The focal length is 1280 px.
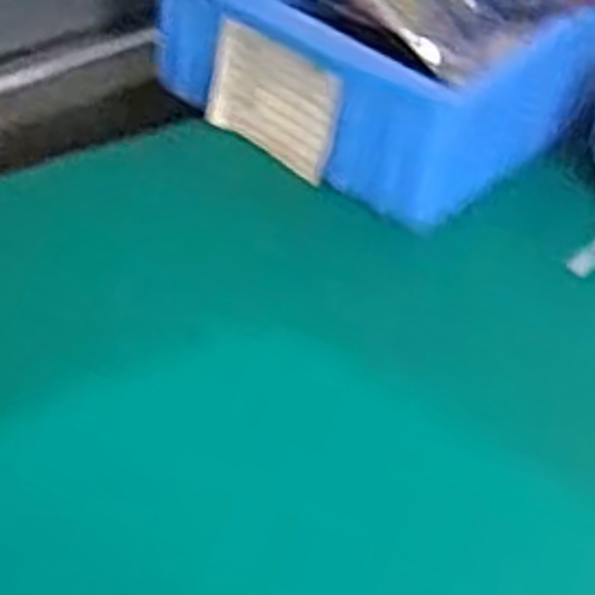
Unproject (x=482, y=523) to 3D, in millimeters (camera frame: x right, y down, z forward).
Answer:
(78, 96, 554)

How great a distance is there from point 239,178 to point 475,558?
7.78 inches

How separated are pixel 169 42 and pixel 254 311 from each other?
132 millimetres

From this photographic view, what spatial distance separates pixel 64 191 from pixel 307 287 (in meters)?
0.118

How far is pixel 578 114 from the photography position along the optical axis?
1.945 ft

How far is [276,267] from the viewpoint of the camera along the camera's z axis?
583 millimetres

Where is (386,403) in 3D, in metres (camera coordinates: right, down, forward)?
(0.039, 0.048, 0.581)

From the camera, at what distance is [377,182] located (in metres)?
0.551

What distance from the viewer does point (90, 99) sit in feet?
2.146

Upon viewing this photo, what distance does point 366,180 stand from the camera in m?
0.553

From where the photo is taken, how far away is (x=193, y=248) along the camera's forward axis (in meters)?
0.577

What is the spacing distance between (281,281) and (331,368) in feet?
0.149

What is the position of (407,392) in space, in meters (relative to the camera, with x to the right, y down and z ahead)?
(0.049, 0.043, 0.584)

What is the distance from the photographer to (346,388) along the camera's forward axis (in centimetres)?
57.9

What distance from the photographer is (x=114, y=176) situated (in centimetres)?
57.8

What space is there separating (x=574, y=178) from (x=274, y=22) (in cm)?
15.5

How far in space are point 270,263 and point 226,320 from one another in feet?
0.109

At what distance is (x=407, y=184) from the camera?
545 millimetres
